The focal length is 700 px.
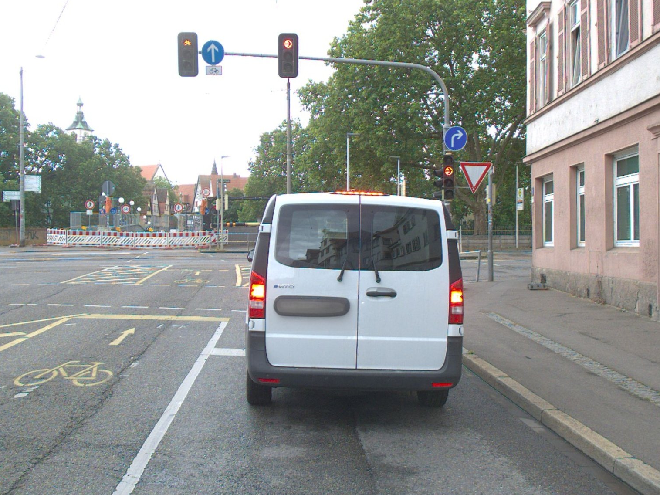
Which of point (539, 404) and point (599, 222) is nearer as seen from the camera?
point (539, 404)

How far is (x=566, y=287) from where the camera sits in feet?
55.4

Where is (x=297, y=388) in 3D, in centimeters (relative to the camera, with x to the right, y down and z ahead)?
(-26, 107, 564)

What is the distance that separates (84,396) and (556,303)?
10.7 m

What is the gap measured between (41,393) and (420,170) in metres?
44.0

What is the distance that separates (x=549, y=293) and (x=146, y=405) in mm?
12320

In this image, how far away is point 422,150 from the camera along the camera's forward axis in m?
51.0

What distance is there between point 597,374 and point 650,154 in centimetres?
597

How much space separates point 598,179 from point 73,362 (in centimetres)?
1121

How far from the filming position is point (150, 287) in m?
17.8

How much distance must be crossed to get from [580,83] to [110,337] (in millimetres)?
11872

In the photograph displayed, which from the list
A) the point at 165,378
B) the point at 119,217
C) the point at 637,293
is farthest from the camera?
the point at 119,217

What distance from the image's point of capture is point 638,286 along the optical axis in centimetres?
1291

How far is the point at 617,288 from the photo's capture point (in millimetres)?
13829

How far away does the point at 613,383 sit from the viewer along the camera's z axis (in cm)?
744

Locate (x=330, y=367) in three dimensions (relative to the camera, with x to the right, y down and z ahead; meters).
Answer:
(0.00, 0.93, 5.70)

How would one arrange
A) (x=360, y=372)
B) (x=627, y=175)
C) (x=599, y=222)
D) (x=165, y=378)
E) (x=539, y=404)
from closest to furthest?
(x=360, y=372), (x=539, y=404), (x=165, y=378), (x=627, y=175), (x=599, y=222)

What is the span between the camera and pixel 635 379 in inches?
305

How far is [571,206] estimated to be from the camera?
16.5 metres

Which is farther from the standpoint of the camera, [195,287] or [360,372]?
[195,287]

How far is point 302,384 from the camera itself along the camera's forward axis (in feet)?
18.4

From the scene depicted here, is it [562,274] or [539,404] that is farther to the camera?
[562,274]

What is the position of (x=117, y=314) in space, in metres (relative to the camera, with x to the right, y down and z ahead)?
(-3.77, 1.14, 12.45)
